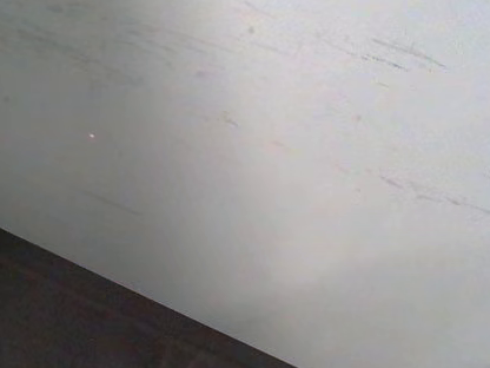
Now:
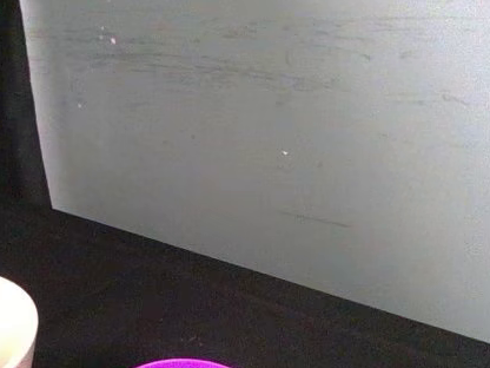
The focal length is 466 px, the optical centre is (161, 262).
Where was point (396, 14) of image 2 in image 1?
[197, 36]
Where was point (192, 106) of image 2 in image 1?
[8, 69]
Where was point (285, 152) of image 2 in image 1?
[92, 135]
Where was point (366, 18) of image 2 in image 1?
[174, 31]
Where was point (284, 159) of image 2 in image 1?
[90, 143]
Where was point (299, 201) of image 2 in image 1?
[99, 184]
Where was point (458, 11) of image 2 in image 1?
[242, 49]
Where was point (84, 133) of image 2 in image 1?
out of view
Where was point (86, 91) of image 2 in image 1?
out of view
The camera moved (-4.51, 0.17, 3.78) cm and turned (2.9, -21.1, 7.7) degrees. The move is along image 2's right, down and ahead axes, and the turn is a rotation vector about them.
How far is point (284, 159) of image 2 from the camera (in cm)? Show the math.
In image 1: (90, 143)
Lens distortion: small
Without the rotation = (90, 143) rotated by (-2.9, 21.1, -7.7) degrees = (249, 166)
Disparity in x = 249 - 284 = -35 px
Pixels from centre = 249 - 161 = 88 px
Depth = (focal length * move right - pixels from centre * move ahead) / disparity = (466 * (-4.51) - 88 * 3.78) / (-35) = (-2101.66 - 332.64) / (-35) = -2434.3 / (-35) = 69.6 cm
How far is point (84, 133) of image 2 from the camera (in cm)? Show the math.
In image 1: out of view, so can't triangulate
Depth ≈ 89.5 cm
